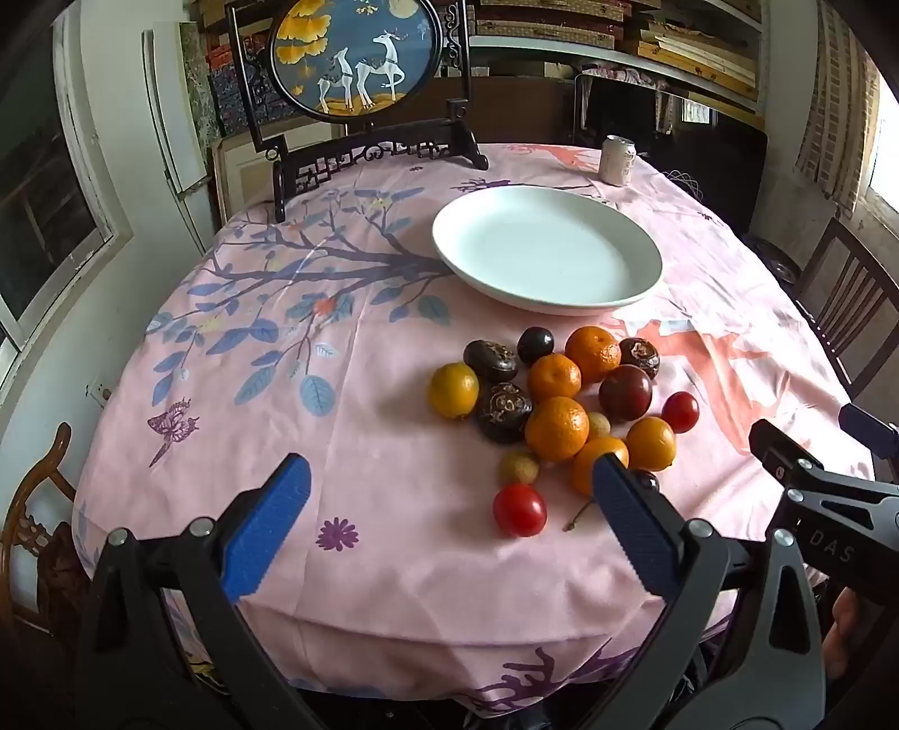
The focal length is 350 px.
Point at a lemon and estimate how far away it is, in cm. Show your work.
Pixel: (454, 383)
Opposite edges: (453, 363), (453, 418)
Apparent size = 418 − 363 = 55 px
Physical size ≈ 3.6 cm
Depth = focal length × physical size ÷ apparent size = 350 × 3.6 ÷ 55 = 22.9 cm
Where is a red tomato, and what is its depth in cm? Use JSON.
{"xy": [520, 508], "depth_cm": 17.1}
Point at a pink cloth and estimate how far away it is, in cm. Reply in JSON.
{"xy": [307, 336], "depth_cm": 29.9}
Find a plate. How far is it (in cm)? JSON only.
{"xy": [538, 249], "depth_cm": 36.3}
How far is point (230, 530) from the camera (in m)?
0.063
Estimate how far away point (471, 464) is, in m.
0.215
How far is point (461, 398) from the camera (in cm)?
22.1
